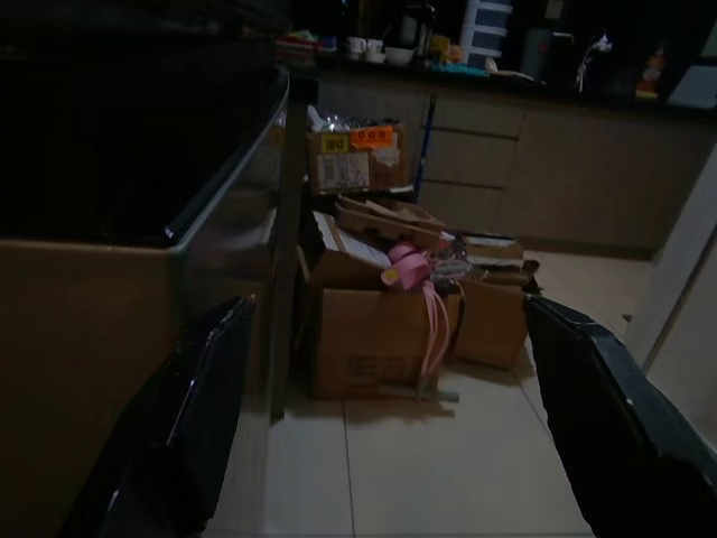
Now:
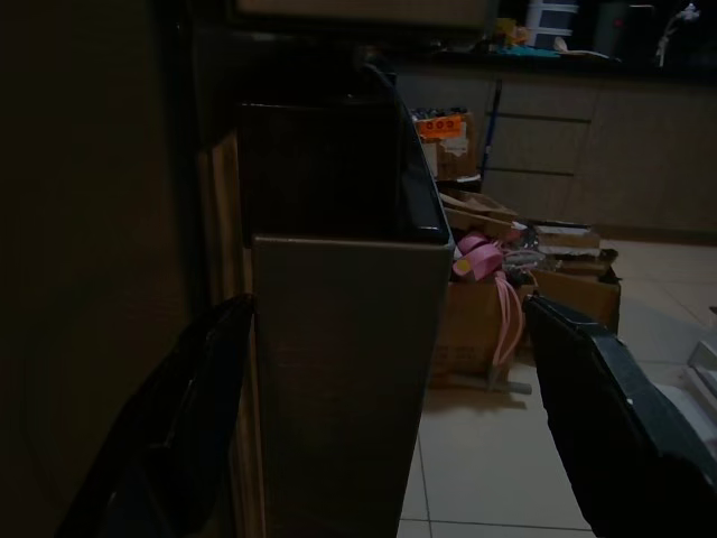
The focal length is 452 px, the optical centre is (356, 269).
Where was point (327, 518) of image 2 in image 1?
out of view
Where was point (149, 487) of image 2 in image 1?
on the gripper
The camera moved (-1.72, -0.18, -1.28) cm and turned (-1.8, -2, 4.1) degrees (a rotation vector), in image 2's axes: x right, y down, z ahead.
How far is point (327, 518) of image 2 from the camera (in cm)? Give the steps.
Same point in image 1: out of view, so can't triangulate
Depth by eye ≈ 14.1 cm
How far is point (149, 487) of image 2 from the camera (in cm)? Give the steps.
Same point in image 1: it moves with the camera, so can't triangulate
Depth by eye ≈ 6.7 cm
